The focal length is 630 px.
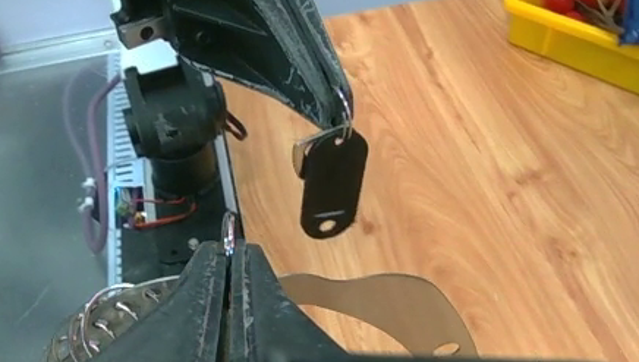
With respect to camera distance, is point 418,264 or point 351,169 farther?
point 418,264

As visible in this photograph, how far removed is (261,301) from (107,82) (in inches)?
28.07

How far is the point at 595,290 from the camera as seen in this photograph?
1.833 feet

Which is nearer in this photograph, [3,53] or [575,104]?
[575,104]

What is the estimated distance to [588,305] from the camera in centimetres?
55.0

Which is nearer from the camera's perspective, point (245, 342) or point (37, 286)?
point (245, 342)

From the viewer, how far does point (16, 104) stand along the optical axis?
72.8 cm

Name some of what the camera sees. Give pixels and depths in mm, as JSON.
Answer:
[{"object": "key", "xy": [333, 183], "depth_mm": 229}]

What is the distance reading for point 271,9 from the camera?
20.6 cm

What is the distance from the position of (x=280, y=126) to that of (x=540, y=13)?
305 millimetres

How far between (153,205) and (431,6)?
45.9cm

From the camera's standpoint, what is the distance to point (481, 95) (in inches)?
28.48

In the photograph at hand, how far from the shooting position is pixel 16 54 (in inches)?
31.07

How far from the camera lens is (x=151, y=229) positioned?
59.4cm

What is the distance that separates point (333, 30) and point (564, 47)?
26.6 centimetres

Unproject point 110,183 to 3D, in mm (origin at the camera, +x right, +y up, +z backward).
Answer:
(-220, -3, -639)

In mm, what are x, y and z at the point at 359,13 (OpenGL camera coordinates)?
(49, 217, -834)

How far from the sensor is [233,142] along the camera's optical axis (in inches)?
26.82
